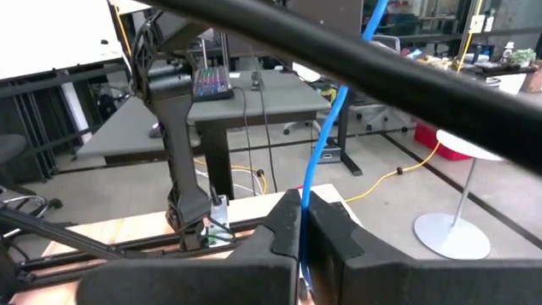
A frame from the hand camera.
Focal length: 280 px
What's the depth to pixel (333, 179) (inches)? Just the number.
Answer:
88.6
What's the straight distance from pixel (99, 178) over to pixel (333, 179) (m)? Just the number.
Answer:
1.999
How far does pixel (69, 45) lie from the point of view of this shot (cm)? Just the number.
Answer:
225.2
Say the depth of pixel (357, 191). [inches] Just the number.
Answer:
82.5
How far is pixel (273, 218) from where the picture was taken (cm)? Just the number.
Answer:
7.9
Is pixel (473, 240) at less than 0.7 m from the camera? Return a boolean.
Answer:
False
